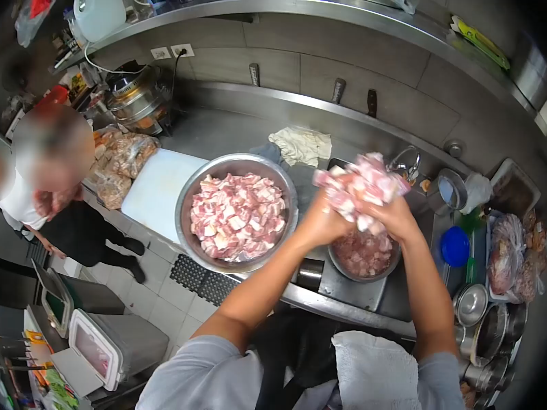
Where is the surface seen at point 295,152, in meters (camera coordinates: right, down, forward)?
(0.087, -0.203, 0.804)

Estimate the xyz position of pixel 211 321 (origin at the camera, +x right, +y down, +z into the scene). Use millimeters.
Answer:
(-115, 222, 344)

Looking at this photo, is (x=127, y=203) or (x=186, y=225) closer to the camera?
(x=186, y=225)

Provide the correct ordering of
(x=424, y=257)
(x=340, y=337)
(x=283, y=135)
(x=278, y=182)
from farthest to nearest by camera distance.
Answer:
(x=283, y=135), (x=278, y=182), (x=424, y=257), (x=340, y=337)

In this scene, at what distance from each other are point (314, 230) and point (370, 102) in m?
0.56

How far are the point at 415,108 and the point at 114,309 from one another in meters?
2.72

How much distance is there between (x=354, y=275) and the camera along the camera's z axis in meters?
0.88

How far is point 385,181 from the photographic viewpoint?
30.0 centimetres

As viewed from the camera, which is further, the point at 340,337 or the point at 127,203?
the point at 127,203

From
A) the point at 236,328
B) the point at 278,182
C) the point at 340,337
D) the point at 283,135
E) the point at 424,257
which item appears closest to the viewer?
the point at 340,337

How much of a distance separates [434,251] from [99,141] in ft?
5.09

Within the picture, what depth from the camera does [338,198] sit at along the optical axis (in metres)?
0.33

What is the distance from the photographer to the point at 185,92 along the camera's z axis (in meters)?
0.90

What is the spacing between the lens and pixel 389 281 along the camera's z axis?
94.1 cm

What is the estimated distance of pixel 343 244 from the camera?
37.09 inches

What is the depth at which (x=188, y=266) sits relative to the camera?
5.009ft

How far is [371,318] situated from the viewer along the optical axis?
578mm

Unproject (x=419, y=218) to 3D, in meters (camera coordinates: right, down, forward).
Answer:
(0.672, 0.057, 0.795)

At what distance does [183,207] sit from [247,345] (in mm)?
471

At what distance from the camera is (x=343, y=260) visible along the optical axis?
0.92 meters

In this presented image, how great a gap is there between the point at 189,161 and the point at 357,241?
0.85 meters

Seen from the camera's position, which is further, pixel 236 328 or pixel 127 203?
pixel 127 203

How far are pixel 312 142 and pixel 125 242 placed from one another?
1885mm
